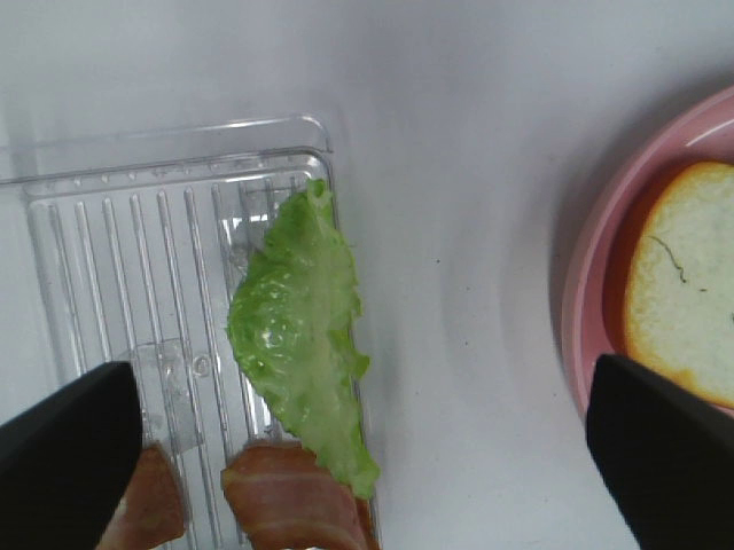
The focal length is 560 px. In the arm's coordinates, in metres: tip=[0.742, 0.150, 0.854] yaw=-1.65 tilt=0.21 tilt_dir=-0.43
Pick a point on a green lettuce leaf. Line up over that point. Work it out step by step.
Green lettuce leaf: pixel (294, 308)
Spot straight below the gripper: (343, 301)
Error right in the picture ≈ -0.018 m
Error up in the picture ≈ -0.010 m
Picture right, in the arm's axes = (cos(yaw), sin(yaw)) = (cos(-1.65), sin(-1.65)) = (-0.079, -0.997)
Picture up, in the arm's axes = (-sin(yaw), cos(yaw)) = (0.997, -0.079)
Move = error right × picture right + error up × picture up = -0.018 × (-0.079, -0.997) + (-0.010) × (0.997, -0.079) = (-0.009, 0.019) m
Goal = tip + move = (0.742, 0.150) + (-0.009, 0.019) = (0.733, 0.169) m
Length of the move = √((-0.009)² + 0.019²) = 0.021 m
Lined up before the move (within 0.02 m)? 0.021 ≥ 0.02, so no
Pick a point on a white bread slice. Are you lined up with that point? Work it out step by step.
White bread slice: pixel (679, 289)
Spot straight below the gripper: (343, 301)
Error right in the picture ≈ 0.135 m
Error up in the picture ≈ 0.001 m
Picture right, in the arm's axes = (cos(yaw), sin(yaw)) = (cos(-1.65), sin(-1.65)) = (-0.079, -0.997)
Picture up, in the arm's axes = (-sin(yaw), cos(yaw)) = (0.997, -0.079)
Move = error right × picture right + error up × picture up = 0.135 × (-0.079, -0.997) + 0.001 × (0.997, -0.079) = (-0.010, -0.135) m
Goal = tip + move = (0.742, 0.150) + (-0.010, -0.135) = (0.732, 0.015) m
Length of the move = √((-0.010)² + (-0.135)²) = 0.135 m
Lined up (within 0.02 m)? 0.135 ≥ 0.02, so no
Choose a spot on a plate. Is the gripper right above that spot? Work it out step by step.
Plate: pixel (702, 134)
Spot straight below the gripper: (343, 301)
Error right in the picture ≈ 0.148 m
Error up in the picture ≈ 0.062 m
Picture right, in the arm's axes = (cos(yaw), sin(yaw)) = (cos(-1.65), sin(-1.65)) = (-0.079, -0.997)
Picture up, in the arm's axes = (-sin(yaw), cos(yaw)) = (0.997, -0.079)
Move = error right × picture right + error up × picture up = 0.148 × (-0.079, -0.997) + 0.062 × (0.997, -0.079) = (0.050, -0.152) m
Goal = tip + move = (0.742, 0.150) + (0.050, -0.152) = (0.792, -0.002) m
Length of the move = √(0.050² + (-0.152)²) = 0.160 m
Lined up (within 0.02 m)? 0.160 ≥ 0.02, so no
